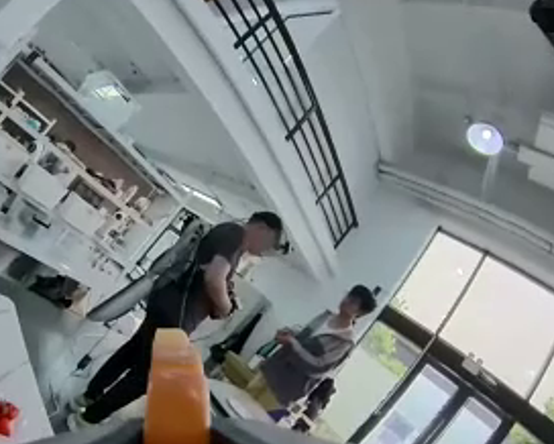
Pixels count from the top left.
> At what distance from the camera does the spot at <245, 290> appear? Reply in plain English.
It's about 5.18 m away.
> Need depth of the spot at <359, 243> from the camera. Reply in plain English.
Approximately 5.54 m.
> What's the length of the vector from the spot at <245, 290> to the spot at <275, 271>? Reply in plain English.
It comes to 0.70 m.
